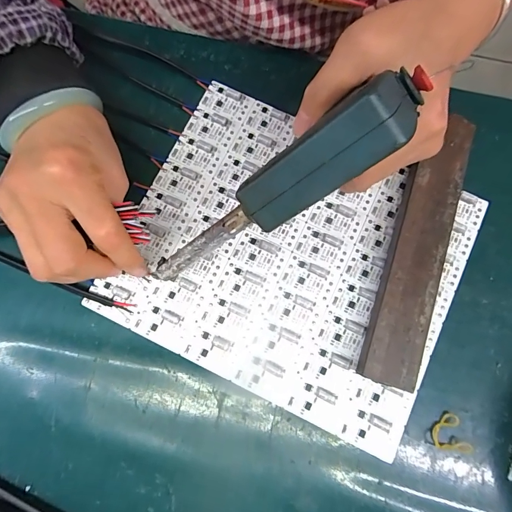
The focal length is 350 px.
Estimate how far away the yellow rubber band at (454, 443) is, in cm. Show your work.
Opposite edges: (433, 444), (471, 444)
Actual span ≈ 2.6 cm
Span in the image = 471 − 433 = 38 px
Depth = focal length × actual span ÷ span in the image = 350 × 2.6 ÷ 38 = 23.9 cm
